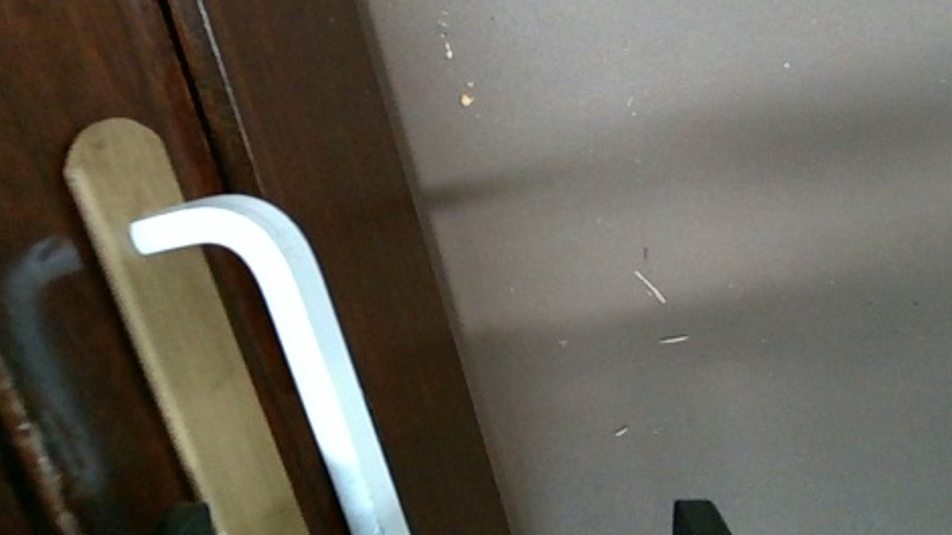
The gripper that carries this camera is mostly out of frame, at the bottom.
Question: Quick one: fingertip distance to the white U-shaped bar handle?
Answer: Right now, the white U-shaped bar handle is 0.074 m from the gripper tips.

